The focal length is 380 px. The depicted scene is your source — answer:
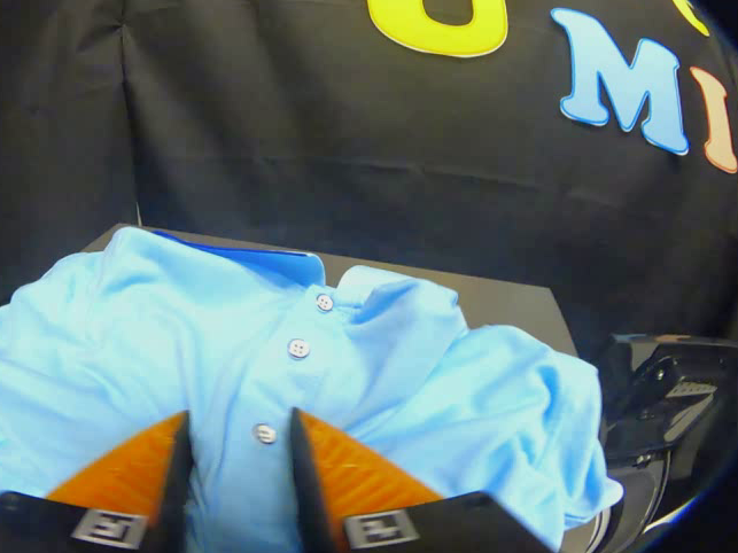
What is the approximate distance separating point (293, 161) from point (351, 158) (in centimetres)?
11.6

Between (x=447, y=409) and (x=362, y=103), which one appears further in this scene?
(x=362, y=103)

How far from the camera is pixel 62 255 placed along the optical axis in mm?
527

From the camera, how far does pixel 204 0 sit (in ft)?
1.540

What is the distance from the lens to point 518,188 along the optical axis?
72.4 centimetres

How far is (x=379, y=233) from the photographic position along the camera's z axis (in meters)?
0.799

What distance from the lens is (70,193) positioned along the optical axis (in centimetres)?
50.1

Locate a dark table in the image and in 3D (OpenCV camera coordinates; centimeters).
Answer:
(505, 303), at (10.6, 2.3, 27.4)

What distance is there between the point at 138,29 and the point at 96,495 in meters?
0.800

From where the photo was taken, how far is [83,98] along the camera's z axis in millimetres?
444

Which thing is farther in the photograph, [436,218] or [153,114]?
[436,218]

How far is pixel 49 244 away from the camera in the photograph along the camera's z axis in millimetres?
496

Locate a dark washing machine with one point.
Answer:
[666,395]

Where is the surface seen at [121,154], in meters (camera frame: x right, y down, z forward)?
(-0.455, -0.277, 0.566)

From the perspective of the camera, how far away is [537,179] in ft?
2.320

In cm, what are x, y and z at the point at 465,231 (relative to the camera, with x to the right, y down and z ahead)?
(21.1, -10.7, 78.4)

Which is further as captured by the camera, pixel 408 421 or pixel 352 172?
pixel 352 172

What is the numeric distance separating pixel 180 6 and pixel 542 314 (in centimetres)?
78.3

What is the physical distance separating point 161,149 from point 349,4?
51.2cm

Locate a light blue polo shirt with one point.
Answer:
[149,349]
